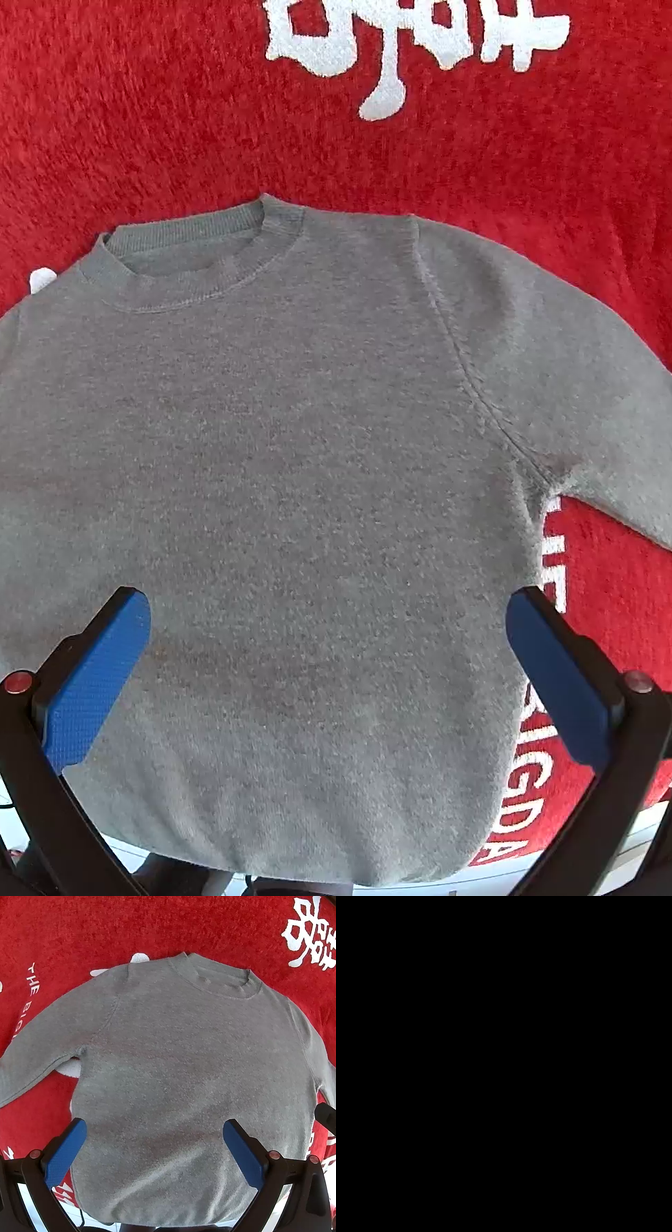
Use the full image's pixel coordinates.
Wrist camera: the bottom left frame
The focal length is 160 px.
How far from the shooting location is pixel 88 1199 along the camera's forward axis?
0.511ft

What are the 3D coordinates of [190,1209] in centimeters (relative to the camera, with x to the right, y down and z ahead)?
(3.9, 20.9, 16.7)

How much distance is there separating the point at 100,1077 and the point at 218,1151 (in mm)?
179

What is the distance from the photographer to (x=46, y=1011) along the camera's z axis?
0.754 feet

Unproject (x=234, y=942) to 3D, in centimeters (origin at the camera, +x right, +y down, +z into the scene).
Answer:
(12.5, -21.9, 21.6)

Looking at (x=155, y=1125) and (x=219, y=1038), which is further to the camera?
(x=219, y=1038)

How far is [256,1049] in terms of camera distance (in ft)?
0.765

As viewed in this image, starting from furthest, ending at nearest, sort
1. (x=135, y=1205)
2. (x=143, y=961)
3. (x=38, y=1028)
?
(x=143, y=961) → (x=38, y=1028) → (x=135, y=1205)

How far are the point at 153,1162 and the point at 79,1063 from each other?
172mm

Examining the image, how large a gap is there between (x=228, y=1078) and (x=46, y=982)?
420mm

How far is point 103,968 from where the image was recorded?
0.268 metres

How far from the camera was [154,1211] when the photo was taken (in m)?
0.165

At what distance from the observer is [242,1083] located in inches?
8.44

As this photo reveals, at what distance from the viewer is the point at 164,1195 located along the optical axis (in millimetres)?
168

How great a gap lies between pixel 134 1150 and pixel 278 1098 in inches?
8.92

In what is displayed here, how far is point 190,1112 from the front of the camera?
0.647 ft

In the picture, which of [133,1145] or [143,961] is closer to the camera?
[133,1145]
